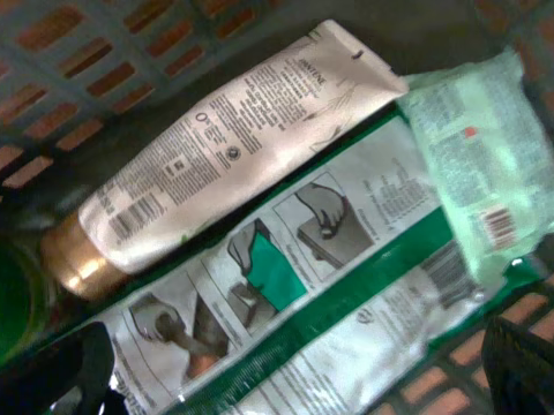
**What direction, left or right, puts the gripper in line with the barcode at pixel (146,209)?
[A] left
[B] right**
A

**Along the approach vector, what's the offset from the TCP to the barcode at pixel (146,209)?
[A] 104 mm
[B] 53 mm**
A

